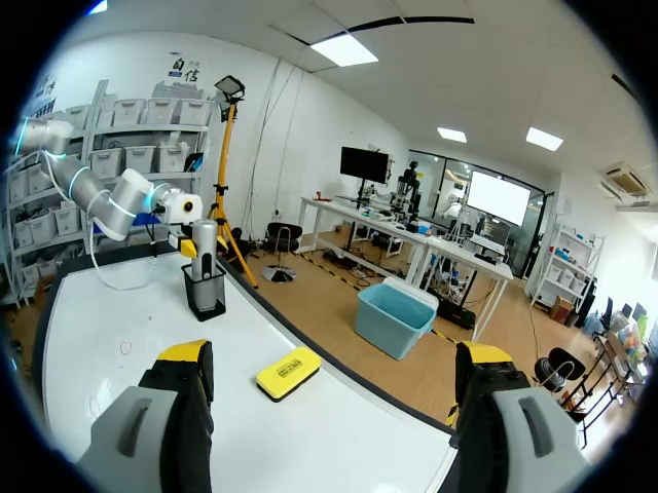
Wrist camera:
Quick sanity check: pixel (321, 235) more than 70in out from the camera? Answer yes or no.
yes
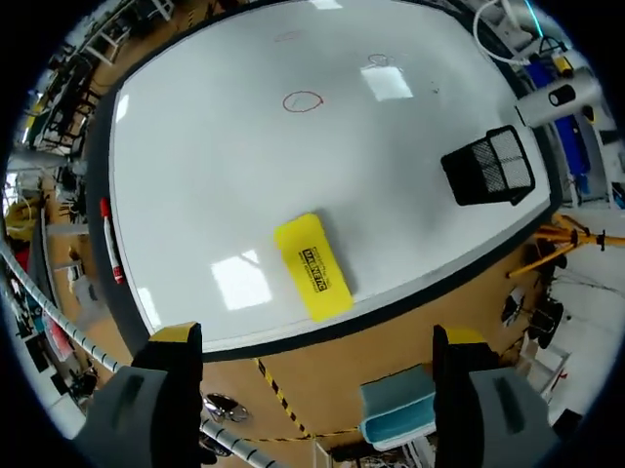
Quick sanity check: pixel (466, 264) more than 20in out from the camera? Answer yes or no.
no
